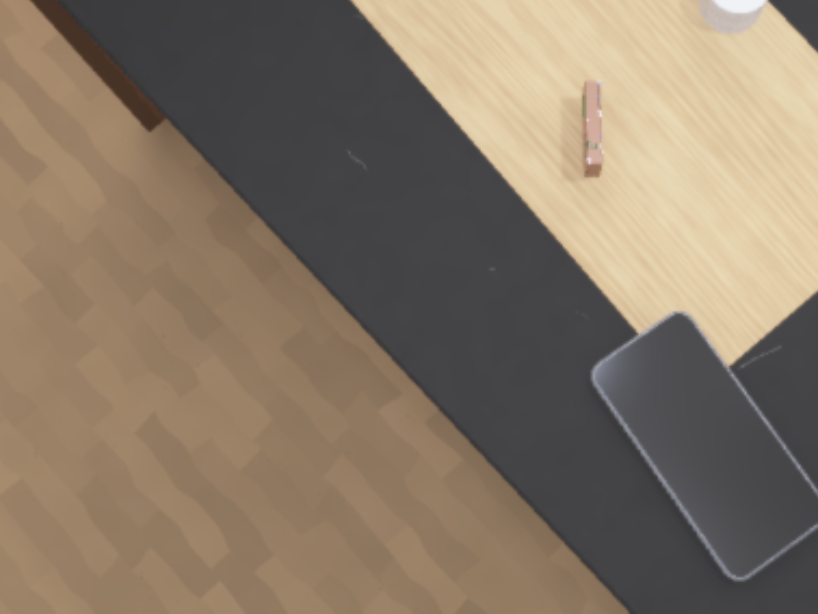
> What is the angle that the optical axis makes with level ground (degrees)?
Roughly 78 deg
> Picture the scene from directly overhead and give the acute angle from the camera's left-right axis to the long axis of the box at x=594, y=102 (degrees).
Roughly 89 deg
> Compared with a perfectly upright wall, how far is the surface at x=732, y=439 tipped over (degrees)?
Roughly 90 deg
